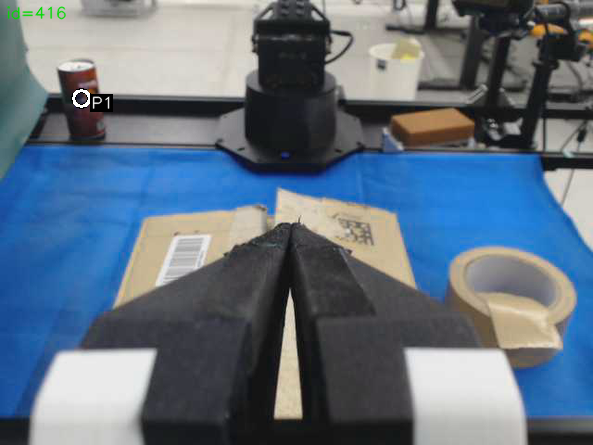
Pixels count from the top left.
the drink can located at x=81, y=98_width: 52mm.
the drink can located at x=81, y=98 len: 115mm.
